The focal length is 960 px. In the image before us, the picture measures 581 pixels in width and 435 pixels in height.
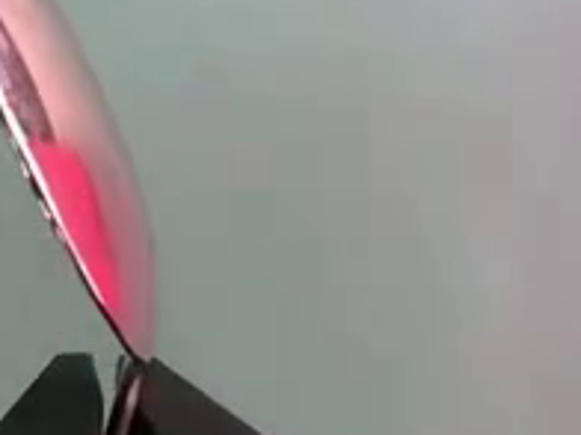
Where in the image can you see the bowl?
(120, 350)

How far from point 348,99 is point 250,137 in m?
0.015

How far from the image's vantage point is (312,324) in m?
0.142

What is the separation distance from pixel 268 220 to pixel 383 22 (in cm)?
3.3

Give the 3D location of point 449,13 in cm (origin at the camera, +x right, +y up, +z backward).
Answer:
(2.1, 2.9, -15.1)

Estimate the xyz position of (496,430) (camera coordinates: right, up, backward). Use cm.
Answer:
(2.8, -3.1, -15.0)

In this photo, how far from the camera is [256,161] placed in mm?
141

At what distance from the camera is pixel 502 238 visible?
0.152 metres

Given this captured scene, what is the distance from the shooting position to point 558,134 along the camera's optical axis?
0.155 meters

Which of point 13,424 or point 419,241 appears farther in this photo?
point 419,241

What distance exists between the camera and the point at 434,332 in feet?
0.486

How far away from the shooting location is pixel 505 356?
151mm

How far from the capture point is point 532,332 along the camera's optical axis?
0.153 metres

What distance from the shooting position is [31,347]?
0.129 m
